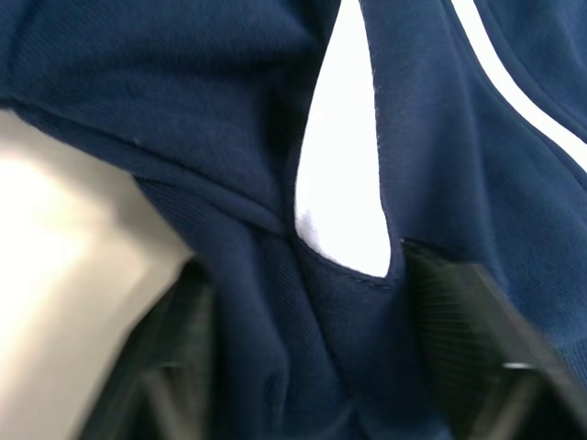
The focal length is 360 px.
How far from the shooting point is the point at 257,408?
0.072 metres

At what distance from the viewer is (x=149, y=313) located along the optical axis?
0.063 m

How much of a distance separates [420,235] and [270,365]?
1.83 inches

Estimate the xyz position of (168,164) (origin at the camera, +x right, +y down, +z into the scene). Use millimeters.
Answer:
(-22, -10, 67)

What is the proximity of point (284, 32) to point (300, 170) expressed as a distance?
0.089ft

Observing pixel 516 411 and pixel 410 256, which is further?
pixel 410 256

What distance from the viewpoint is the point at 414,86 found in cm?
8.7

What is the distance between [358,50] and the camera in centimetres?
7.7

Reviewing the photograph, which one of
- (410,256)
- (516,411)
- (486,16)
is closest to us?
(516,411)

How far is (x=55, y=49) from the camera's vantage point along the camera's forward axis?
0.061 metres

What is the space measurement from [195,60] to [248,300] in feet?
0.153

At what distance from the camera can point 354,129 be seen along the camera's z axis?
7.8cm

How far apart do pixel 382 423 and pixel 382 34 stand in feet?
0.284

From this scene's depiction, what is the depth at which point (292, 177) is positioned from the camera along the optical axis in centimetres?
7.3

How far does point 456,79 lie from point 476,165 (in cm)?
2.4

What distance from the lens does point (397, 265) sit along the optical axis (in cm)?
8.0

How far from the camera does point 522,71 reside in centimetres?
11.6

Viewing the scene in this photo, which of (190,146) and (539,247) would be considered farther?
(539,247)

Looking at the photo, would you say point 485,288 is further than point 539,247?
No

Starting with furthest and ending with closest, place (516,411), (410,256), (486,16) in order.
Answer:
(486,16) > (410,256) > (516,411)

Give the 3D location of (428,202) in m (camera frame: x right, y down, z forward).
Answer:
(0.034, -0.004, 0.089)

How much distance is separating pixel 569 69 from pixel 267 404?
132 mm

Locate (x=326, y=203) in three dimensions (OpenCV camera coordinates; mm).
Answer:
(8, -3, 75)
